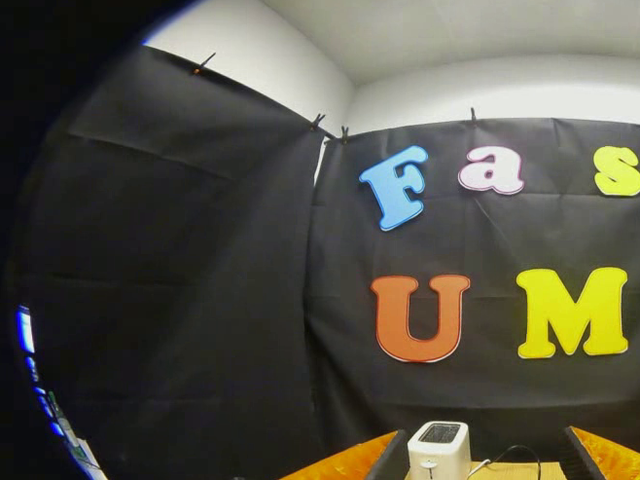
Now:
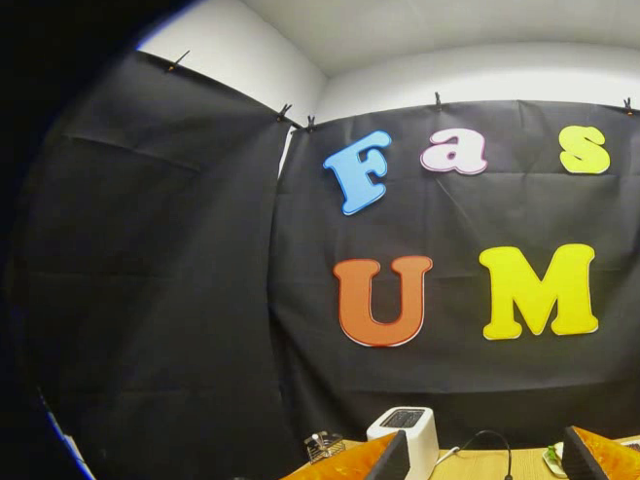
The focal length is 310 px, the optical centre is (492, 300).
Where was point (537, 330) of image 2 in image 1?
[570, 350]
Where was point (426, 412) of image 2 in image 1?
[461, 427]
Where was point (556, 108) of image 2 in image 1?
[590, 127]
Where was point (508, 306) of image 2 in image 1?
[542, 326]
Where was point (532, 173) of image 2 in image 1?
[568, 195]
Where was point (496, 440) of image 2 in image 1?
[527, 454]
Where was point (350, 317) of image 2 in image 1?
[387, 333]
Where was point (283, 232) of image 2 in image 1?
[319, 245]
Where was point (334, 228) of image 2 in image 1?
[371, 243]
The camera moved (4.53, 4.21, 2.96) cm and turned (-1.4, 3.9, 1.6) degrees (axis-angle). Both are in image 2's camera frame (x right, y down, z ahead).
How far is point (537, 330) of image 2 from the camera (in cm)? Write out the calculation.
In image 1: (570, 350)
Lens distortion: too large to triangulate
Depth by eye ~ 88.0 cm
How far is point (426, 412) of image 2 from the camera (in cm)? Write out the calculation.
In image 1: (461, 427)
Lens distortion: too large to triangulate
Depth by eye ~ 70.8 cm
